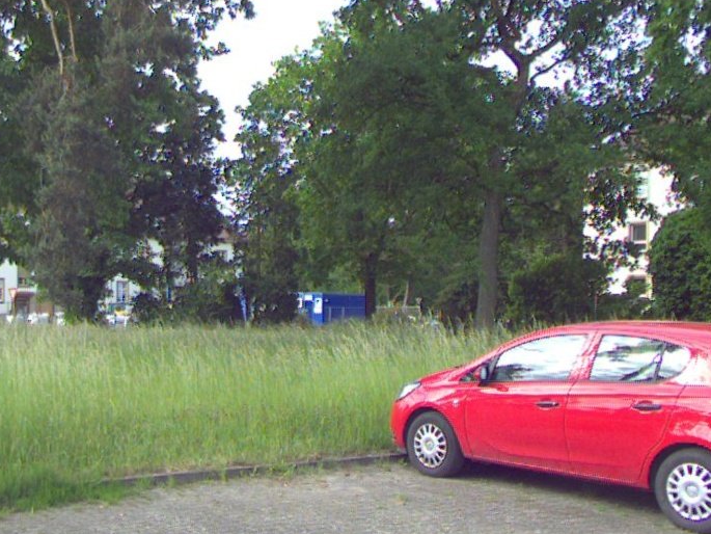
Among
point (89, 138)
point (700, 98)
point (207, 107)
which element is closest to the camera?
point (89, 138)

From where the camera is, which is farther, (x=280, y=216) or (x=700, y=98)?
(x=280, y=216)

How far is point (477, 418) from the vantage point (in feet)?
31.2

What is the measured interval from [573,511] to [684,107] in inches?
1045

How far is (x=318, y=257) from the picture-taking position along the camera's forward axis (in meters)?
58.6

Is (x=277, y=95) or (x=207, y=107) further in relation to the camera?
(x=207, y=107)

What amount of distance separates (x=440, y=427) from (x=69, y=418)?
347 centimetres

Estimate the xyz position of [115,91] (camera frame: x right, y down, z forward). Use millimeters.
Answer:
(-5831, -4147, 24625)

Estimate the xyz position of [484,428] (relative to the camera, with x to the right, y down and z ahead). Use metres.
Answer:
(1.09, 1.38, 9.48)

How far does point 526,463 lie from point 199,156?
49227 millimetres

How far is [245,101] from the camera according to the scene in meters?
55.0

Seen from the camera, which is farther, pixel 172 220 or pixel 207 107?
pixel 207 107

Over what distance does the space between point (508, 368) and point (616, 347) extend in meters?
1.02

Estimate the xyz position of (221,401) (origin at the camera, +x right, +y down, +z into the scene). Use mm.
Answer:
(-1473, 1427, 11242)

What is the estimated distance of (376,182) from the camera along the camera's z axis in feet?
112

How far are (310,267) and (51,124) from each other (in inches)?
1273

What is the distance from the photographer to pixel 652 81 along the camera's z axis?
97.9 feet

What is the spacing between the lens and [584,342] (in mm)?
8968

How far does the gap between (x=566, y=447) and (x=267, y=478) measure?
247 cm

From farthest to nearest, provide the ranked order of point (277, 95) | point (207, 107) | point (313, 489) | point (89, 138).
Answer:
1. point (207, 107)
2. point (277, 95)
3. point (89, 138)
4. point (313, 489)

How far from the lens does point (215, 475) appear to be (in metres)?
9.03

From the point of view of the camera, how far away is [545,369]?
30.2 feet

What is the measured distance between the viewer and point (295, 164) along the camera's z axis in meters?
60.1
